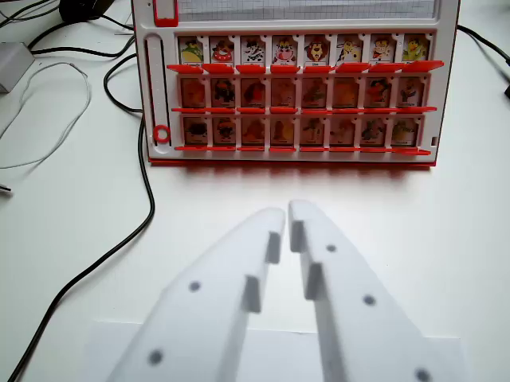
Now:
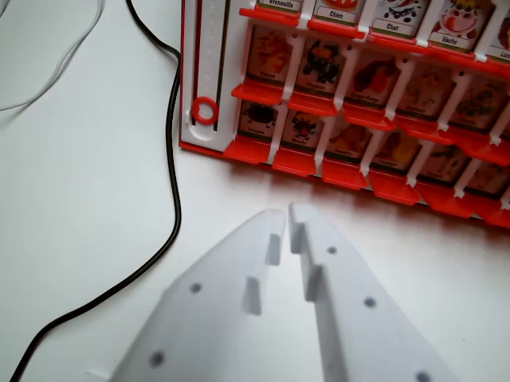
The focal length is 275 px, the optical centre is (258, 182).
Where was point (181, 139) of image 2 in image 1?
[149, 157]
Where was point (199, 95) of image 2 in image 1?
[157, 125]
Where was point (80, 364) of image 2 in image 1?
[86, 317]
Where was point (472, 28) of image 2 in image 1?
[292, 55]
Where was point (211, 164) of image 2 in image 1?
[173, 170]
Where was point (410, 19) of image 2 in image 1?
[261, 59]
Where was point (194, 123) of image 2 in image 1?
[156, 144]
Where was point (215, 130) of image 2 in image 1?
[170, 145]
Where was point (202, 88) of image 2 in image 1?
[157, 120]
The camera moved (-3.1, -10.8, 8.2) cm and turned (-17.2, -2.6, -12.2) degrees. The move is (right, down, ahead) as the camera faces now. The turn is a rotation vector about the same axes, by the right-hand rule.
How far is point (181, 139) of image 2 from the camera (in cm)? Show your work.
Same point in image 1: (149, 157)
Lens distortion: small
Without the rotation = (149, 157) rotated by (17.2, 2.6, 12.2) degrees = (172, 47)
Shift in y = 47 − 139 = -92 px
Pixels from centre = 47 − 182 = -135 px
Depth = (focal length × move down − pixels from centre × move ahead) / shift = (275 × (-10.8) − (-135) × 8.2) / (-92) = (-2970 − (-1107)) / (-92) = -1863 / (-92) = 20.2 cm
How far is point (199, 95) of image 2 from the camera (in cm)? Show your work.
Same point in image 1: (157, 125)
Lens distortion: small
Without the rotation = (157, 125) rotated by (17.2, 2.6, 12.2) degrees = (184, 10)
Shift in y = 10 − 95 = -85 px
Pixels from centre = 10 − 182 = -172 px
Depth = (focal length × move down − pixels from centre × move ahead) / shift = (275 × (-10.8) − (-172) × 8.2) / (-85) = (-2970 − (-1410.4)) / (-85) = -1559.6 / (-85) = 18.3 cm
